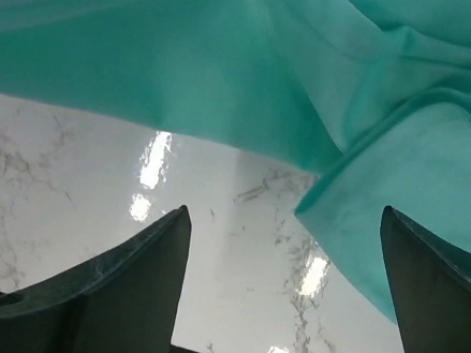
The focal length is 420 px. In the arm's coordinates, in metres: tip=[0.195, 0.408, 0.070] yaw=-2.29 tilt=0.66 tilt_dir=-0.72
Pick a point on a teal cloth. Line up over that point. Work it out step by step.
Teal cloth: pixel (428, 56)
Going straight down, the gripper lands at: (286, 180)
Gap right in the image ≈ 0.059 m
Gap up in the image ≈ 0.057 m
Image right, in the arm's axes = (cos(yaw), sin(yaw)) = (cos(-2.29), sin(-2.29)) = (-0.659, -0.752)
Image up, in the arm's axes = (-sin(yaw), cos(yaw)) = (0.752, -0.659)
Move = gap right × image right + gap up × image up = 0.059 × (-0.659, -0.752) + 0.057 × (0.752, -0.659) = (0.004, -0.082) m
Target = tip + move = (0.195, 0.408) + (0.004, -0.082) = (0.199, 0.326) m
Distance to move = √(0.004² + (-0.082)²) = 0.082 m
Lined up already (within 0.02 m)? 0.082 ≥ 0.02, so no
